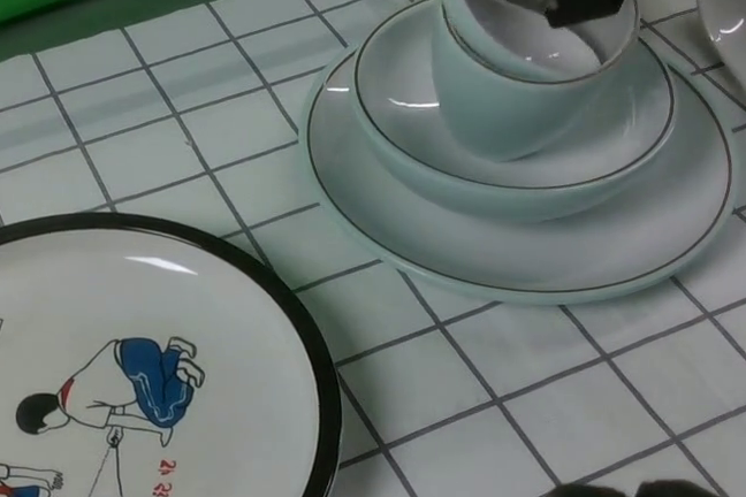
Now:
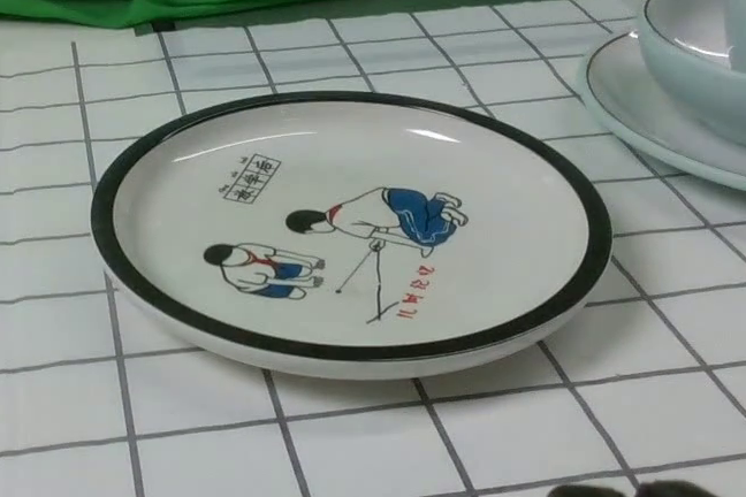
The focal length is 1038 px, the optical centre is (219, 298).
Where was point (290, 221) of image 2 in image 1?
[21, 416]
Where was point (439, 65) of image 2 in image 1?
[159, 115]
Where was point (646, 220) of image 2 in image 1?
[378, 328]
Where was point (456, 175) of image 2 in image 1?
[187, 312]
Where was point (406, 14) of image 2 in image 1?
[119, 31]
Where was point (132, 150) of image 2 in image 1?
out of view
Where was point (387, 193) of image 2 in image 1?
[119, 349]
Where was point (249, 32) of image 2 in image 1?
out of view
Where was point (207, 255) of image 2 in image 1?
out of view
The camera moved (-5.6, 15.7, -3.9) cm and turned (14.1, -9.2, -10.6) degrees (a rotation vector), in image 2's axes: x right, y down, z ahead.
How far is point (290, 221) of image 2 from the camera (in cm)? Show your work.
In image 1: (21, 416)
Lens distortion: small
Corrected for the turn = (21, 416) rotated by (-14.1, 9.2, 10.6) degrees = (140, 656)
Shift in y = 656 − 221 = 435 px
Pixels from centre = 656 − 298 = 358 px
Depth = (focal length × move down − pixels from centre × move ahead) / shift = (1038 × 15.7 − 358 × (-3.9)) / 435 = (16296.6 − (-1396.2)) / 435 = 17692.8 / 435 = 40.7 cm
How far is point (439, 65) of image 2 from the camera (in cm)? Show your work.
In image 1: (159, 115)
Lens distortion: small
Corrected for the turn = (159, 115) rotated by (-14.1, 9.2, 10.6) degrees = (337, 379)
Shift in y = 379 − 65 = 314 px
Pixels from centre = 379 − 298 = 81 px
Depth = (focal length × move down − pixels from centre × move ahead) / shift = (1038 × 15.7 − 81 × (-3.9)) / 314 = (16296.6 − (-315.9)) / 314 = 16612.5 / 314 = 52.9 cm
